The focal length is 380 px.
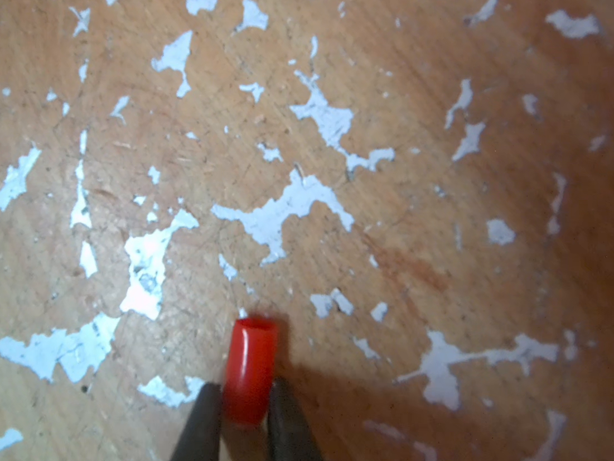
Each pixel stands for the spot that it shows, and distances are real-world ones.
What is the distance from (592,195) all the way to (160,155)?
4.28 inches

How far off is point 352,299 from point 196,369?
46 millimetres

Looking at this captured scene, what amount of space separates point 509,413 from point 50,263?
0.416ft

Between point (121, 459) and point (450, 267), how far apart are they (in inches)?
3.99

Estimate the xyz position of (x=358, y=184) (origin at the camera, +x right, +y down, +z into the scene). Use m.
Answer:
(0.012, -0.012, 0.101)

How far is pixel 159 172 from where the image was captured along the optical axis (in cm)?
10.0

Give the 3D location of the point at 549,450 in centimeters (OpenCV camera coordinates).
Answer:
(5.5, 4.7, 10.5)

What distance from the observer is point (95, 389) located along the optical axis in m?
0.104

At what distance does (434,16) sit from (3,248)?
136mm

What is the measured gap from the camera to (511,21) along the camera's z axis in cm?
9.8

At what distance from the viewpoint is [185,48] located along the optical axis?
0.098 m

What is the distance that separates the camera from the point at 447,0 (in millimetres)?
98

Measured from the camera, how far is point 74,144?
0.099 metres

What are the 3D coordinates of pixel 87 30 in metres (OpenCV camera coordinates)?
(-0.065, -0.055, 0.097)

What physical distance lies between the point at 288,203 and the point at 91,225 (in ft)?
0.189

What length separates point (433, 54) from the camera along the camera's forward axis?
9.9 cm

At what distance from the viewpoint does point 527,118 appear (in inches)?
3.94

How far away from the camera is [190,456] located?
0.071 m
